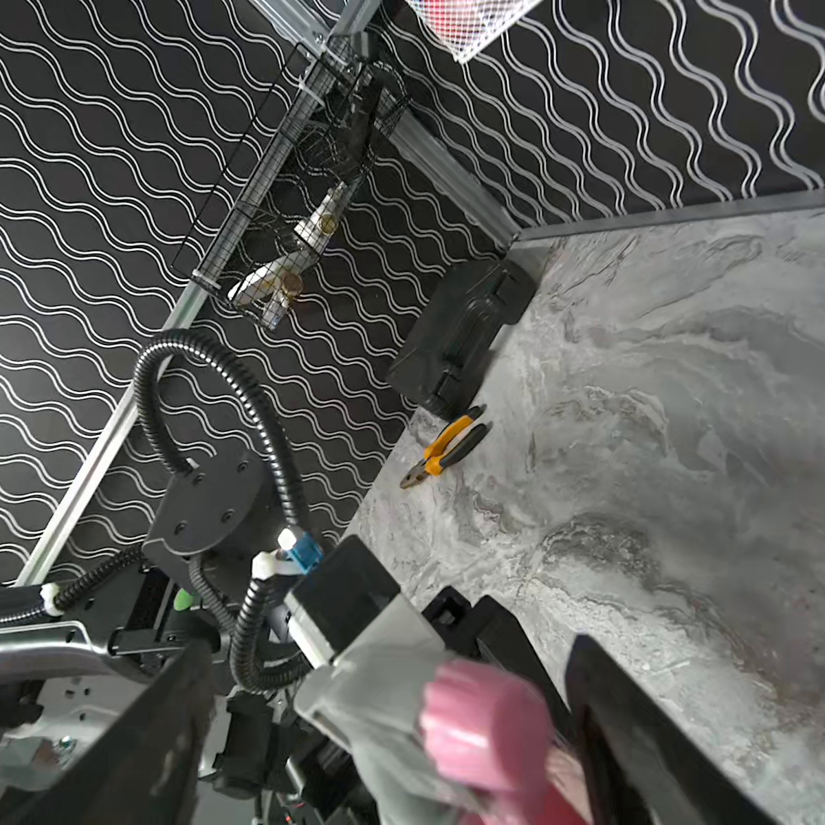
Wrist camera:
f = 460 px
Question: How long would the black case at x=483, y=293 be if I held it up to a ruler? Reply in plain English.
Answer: close to 233 mm

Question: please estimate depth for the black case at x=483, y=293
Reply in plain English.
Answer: Maybe 678 mm.

